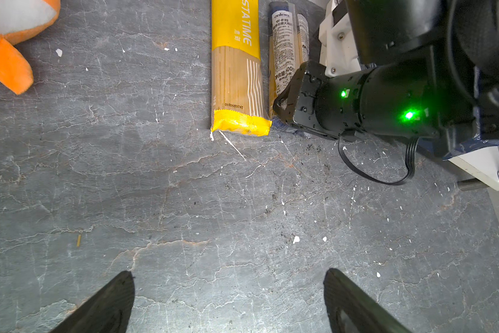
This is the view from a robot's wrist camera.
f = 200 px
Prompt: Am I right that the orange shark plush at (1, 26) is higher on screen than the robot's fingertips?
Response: yes

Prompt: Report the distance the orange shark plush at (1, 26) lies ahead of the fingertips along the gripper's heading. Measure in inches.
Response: 6.4in

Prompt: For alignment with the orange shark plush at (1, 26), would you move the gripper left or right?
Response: left

